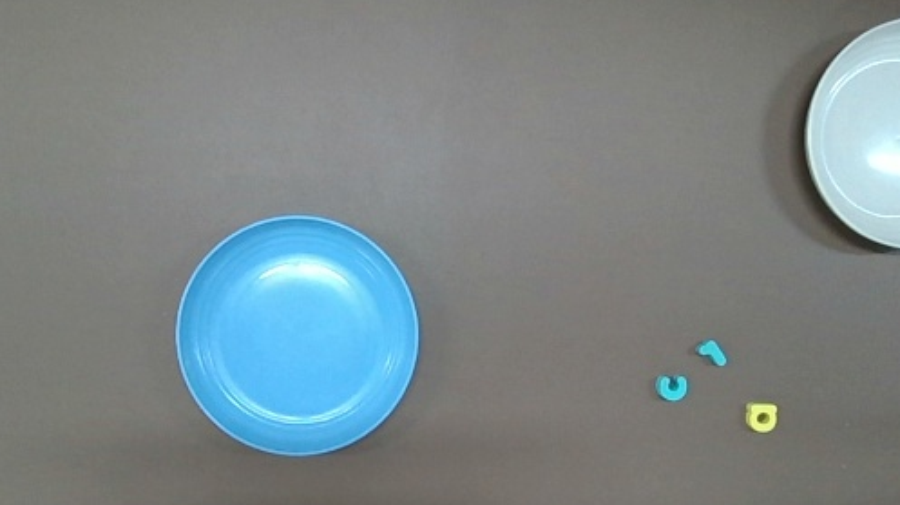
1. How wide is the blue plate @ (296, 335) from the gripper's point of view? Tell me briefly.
roughly 7.8 in
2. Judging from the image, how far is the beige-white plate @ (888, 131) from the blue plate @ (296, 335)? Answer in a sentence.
The distance is about 21.8 in.
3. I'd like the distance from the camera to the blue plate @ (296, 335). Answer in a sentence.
That's 23.4 in.
